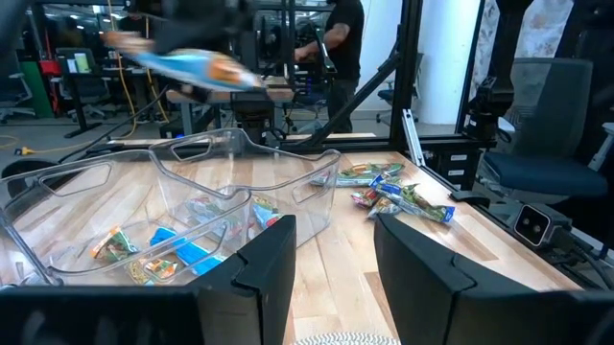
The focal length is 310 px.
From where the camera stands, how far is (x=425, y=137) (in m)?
0.841

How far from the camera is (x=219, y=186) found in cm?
58.7

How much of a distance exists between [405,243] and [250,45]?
651 mm

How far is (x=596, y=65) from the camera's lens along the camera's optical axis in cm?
178.8

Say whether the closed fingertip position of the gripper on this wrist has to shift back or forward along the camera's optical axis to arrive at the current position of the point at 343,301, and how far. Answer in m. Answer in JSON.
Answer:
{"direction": "forward", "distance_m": 0.211}

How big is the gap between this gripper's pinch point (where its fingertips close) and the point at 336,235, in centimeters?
33.4

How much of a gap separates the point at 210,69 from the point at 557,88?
7.223 ft

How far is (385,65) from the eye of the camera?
2.441ft

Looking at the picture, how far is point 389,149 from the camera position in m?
0.807

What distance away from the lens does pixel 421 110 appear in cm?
381.2

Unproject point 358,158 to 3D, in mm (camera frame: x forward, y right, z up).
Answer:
(753, 118, 41)

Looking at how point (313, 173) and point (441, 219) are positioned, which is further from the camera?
point (441, 219)

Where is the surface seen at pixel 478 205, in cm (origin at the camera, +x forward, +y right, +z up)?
(52.3, 28.6, -5.1)

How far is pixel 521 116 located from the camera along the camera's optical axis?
6.125 feet

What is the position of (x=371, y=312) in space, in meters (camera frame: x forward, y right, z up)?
(0.307, 0.062, -0.137)

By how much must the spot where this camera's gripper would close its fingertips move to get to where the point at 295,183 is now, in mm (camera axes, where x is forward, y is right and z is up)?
(250, -26, 10)

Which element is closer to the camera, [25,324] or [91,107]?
[25,324]

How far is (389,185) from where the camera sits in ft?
1.662

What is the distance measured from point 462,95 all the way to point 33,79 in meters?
5.198

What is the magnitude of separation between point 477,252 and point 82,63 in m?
4.442

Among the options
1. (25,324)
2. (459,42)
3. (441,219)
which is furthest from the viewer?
(459,42)

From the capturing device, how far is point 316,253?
398mm

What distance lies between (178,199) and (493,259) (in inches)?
17.34

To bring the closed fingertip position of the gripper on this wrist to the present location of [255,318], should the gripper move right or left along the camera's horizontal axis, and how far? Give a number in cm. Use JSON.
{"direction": "left", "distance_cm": 2.0}

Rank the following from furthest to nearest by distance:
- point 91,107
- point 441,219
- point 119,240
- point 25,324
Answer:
point 91,107, point 441,219, point 119,240, point 25,324

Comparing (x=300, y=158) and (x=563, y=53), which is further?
(x=563, y=53)

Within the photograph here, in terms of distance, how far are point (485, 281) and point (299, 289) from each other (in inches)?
11.74
